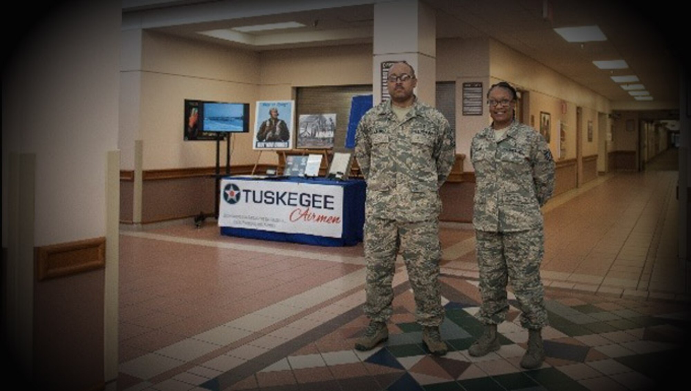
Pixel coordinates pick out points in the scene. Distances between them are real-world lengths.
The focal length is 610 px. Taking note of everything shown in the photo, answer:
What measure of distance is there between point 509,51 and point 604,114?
12708 mm

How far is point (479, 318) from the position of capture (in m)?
3.60

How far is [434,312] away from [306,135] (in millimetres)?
6201

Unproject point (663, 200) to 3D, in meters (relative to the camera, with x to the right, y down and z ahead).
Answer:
(6.89, 0.11, 13.24)

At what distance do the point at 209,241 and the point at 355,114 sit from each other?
2470 mm

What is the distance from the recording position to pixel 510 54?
1020cm

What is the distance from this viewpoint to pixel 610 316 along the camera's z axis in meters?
4.43

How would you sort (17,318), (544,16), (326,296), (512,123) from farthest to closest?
(544,16)
(326,296)
(512,123)
(17,318)

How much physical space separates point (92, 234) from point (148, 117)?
6.31 meters

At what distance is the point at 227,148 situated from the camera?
30.1 ft

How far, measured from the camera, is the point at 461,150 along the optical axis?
9.30 meters

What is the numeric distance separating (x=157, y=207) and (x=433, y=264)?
6.52m

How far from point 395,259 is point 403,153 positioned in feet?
2.07

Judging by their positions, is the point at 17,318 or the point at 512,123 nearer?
the point at 17,318

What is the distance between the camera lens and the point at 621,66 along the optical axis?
1288cm

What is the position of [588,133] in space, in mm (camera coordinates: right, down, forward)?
(7082, -1817, 17797)

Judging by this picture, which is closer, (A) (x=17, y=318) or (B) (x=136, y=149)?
(A) (x=17, y=318)

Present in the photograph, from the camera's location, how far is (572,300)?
4891 millimetres

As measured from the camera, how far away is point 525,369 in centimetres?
336

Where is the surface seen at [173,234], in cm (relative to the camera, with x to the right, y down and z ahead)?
(-237, 54, 845)

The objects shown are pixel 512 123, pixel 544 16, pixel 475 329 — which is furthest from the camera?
pixel 544 16

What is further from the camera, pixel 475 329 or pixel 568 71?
pixel 568 71

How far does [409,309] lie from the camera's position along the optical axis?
4605 millimetres
